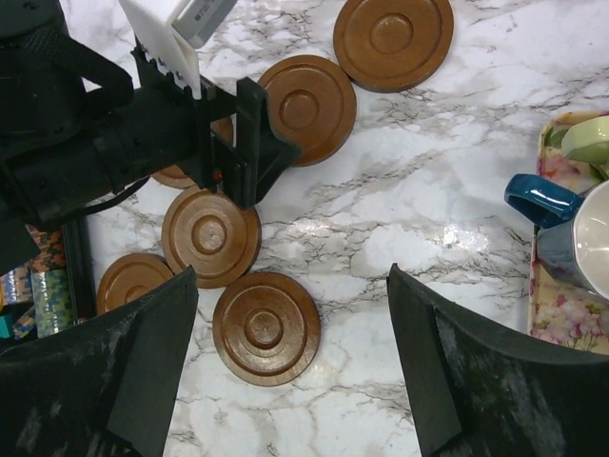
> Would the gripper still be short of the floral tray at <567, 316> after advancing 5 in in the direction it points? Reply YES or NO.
NO.
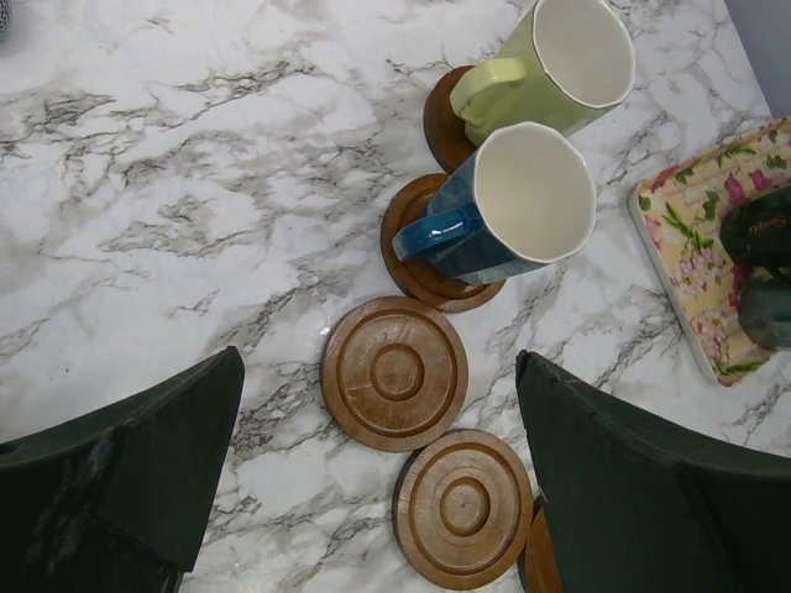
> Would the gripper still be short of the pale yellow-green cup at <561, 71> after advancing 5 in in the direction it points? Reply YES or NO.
YES.
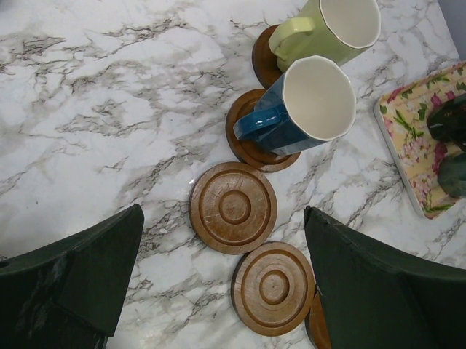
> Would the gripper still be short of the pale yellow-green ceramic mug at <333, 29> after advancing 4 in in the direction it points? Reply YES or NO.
YES.
